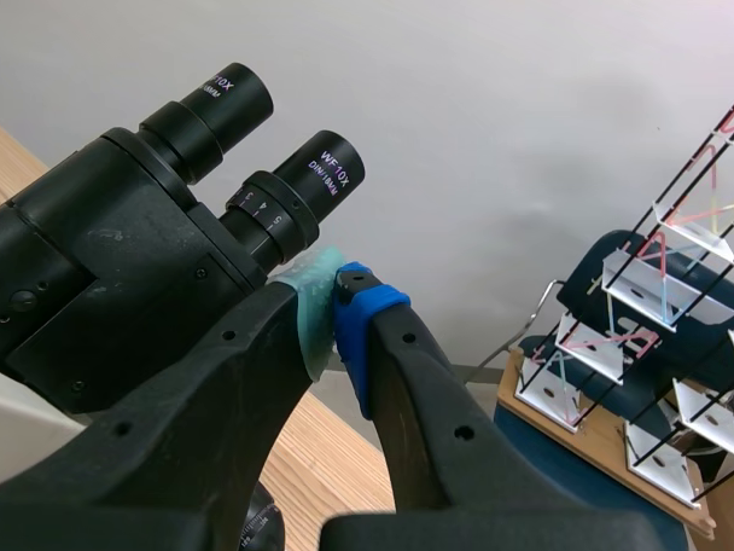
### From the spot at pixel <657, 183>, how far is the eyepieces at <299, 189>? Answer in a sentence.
Measured in 3D, the distance from the spot at pixel <657, 183> to the eyepieces at <299, 189> is 1.261m.

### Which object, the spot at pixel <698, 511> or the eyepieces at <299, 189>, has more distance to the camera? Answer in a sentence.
Checking the spot at pixel <698, 511> against the eyepieces at <299, 189>, the farther from the camera turns out to be the spot at pixel <698, 511>.

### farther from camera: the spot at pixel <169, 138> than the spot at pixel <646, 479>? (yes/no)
no

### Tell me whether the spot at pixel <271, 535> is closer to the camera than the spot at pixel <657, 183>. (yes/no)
yes

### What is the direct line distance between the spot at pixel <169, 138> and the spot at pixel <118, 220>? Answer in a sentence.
The distance separating the spot at pixel <169, 138> and the spot at pixel <118, 220> is roughly 0.054m.

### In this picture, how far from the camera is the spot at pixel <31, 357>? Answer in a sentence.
The camera depth at the spot at pixel <31, 357> is 0.135m.

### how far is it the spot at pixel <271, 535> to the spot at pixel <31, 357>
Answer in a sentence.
Taking depth into account, the spot at pixel <271, 535> and the spot at pixel <31, 357> are 0.208m apart.

